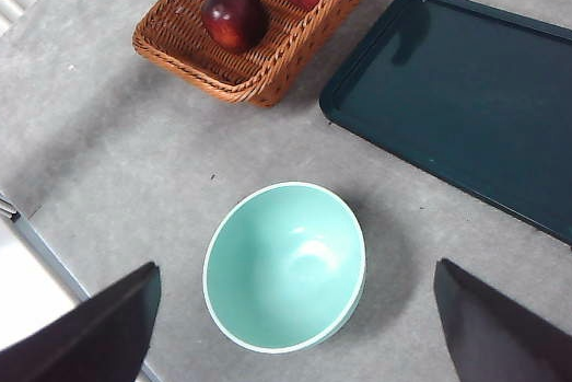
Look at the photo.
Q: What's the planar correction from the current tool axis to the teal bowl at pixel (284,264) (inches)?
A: To line the gripper up with the teal bowl at pixel (284,264) in its own frame, it should move 0.4 inches to the left and 5.9 inches down.
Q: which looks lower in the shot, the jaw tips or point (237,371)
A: Point (237,371) is lower in the shot.
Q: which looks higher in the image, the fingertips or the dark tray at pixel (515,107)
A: The dark tray at pixel (515,107) is higher in the image.
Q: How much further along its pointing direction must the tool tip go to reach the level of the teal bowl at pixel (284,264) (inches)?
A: Roughly 9.1 inches.
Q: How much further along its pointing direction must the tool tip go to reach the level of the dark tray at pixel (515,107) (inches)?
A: I'd say 10.8 inches.
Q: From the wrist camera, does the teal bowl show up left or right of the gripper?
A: Left, judging by the image.
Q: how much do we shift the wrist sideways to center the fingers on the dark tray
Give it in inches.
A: Roughly 6.8 inches to the right for the dark tray.
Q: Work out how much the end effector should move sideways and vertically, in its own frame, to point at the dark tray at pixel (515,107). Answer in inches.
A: To line the gripper up with the dark tray at pixel (515,107) in its own frame, it should move 6.8 inches to the right and 1.3 inches down.
